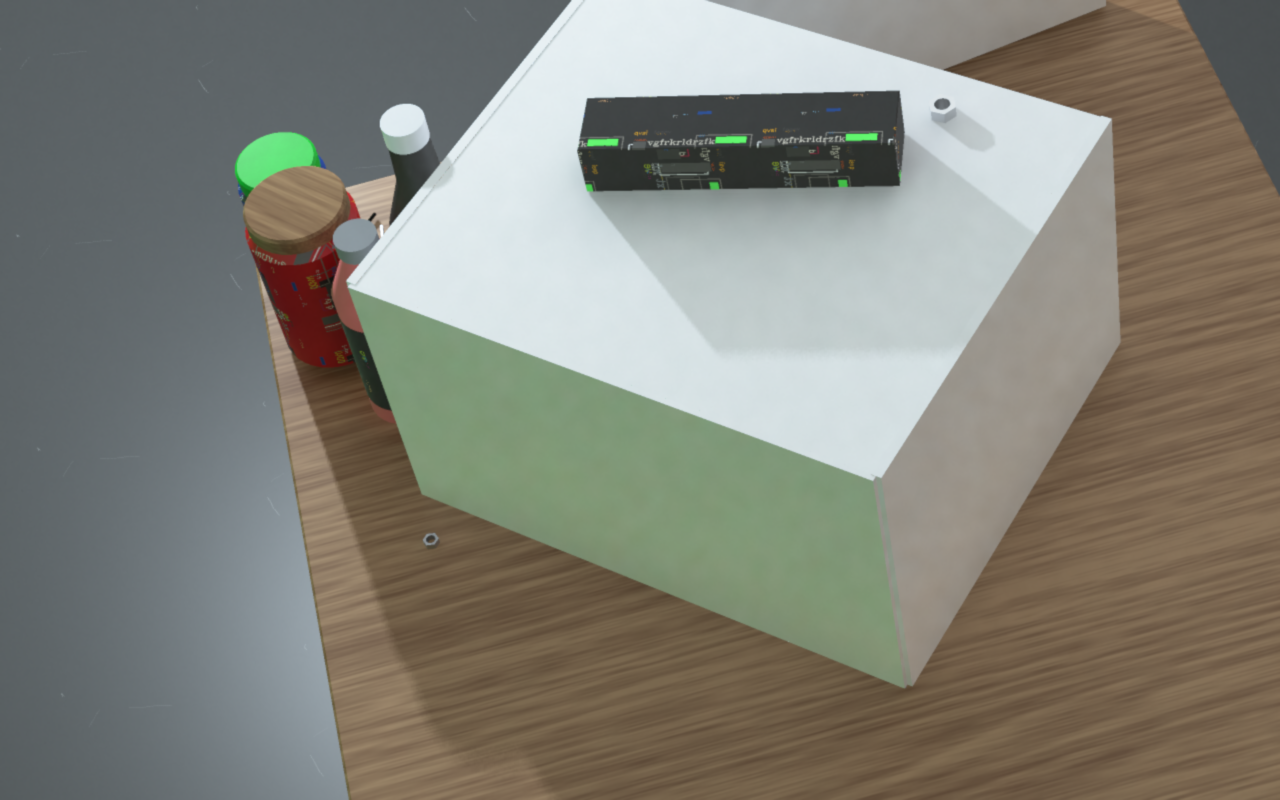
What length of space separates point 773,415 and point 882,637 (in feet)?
0.594

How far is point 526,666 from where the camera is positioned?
1.845 metres

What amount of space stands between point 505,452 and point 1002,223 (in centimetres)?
35.9

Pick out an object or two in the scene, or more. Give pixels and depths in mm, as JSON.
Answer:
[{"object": "box", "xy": [742, 141], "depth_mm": 1754}, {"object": "jar", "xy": [301, 257], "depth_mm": 1943}]

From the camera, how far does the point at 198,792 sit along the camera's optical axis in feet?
8.650

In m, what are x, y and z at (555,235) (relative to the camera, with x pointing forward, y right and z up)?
(1.783, -0.054, 0.104)

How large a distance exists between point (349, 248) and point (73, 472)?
3.684 feet

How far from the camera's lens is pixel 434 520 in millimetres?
1934

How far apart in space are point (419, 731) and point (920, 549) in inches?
13.97

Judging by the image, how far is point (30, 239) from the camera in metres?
3.139

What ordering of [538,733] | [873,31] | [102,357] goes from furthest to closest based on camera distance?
1. [102,357]
2. [873,31]
3. [538,733]

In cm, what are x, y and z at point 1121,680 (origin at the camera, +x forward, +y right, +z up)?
(176.7, 30.3, -17.6)

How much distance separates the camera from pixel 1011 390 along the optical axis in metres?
1.771

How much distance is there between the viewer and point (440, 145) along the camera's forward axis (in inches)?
123.27

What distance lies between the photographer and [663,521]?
5.881ft

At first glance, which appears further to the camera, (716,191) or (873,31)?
(873,31)

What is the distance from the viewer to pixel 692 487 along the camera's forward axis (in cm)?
173.9

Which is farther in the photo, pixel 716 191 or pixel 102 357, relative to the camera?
pixel 102 357
